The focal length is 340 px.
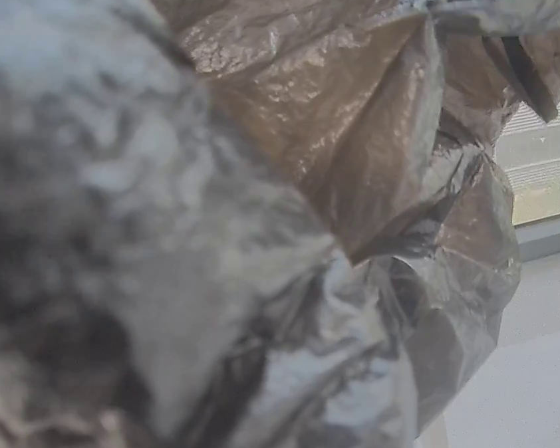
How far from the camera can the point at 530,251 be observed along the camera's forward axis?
2.287 feet

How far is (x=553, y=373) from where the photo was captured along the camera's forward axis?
1.409ft

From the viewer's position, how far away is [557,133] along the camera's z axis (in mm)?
663

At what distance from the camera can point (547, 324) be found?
526 millimetres

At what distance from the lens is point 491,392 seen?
45.7 centimetres

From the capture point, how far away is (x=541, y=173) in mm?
708

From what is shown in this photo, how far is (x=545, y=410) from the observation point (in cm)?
38.1

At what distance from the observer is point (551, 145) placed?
0.676 metres
